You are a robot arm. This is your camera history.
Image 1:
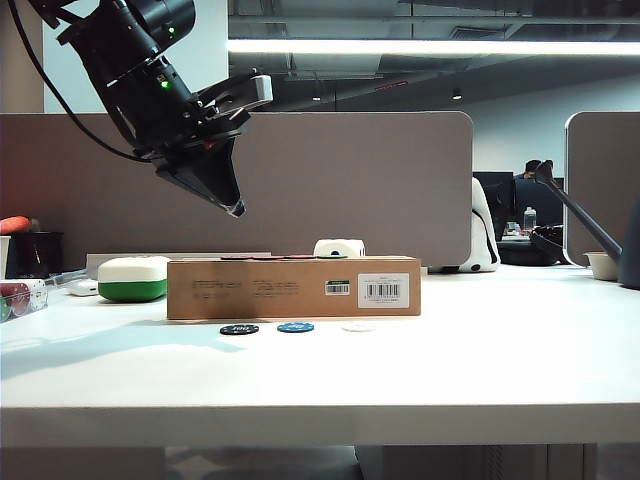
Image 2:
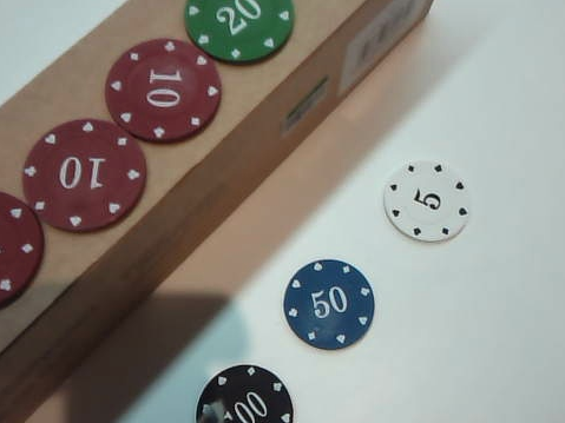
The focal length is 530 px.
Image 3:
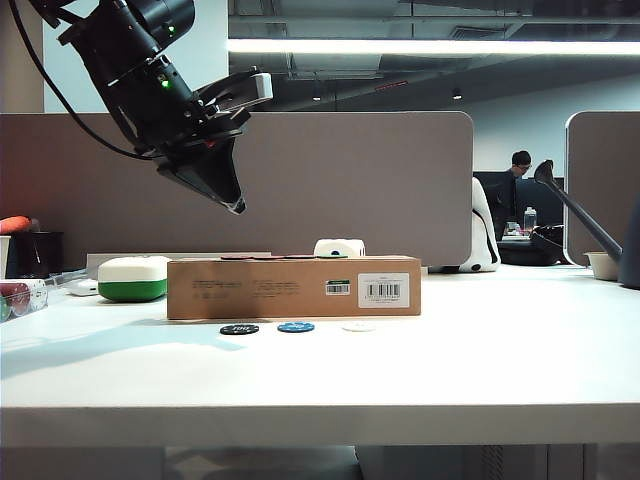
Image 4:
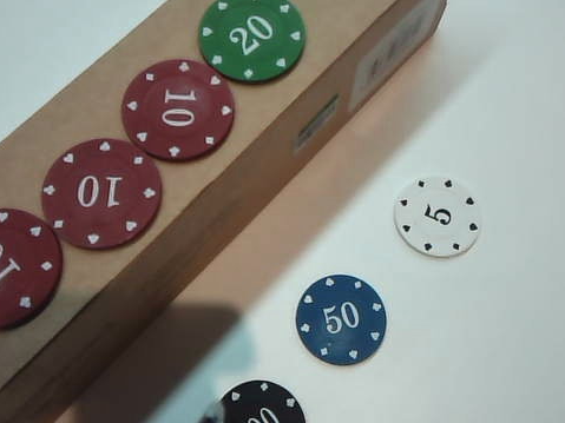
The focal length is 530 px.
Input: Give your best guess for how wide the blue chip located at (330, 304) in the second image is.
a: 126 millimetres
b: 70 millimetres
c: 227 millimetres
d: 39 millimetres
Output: d
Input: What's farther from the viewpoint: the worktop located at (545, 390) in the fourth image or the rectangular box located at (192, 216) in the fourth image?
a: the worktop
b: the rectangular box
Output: a
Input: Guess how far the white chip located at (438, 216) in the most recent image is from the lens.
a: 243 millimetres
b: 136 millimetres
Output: a
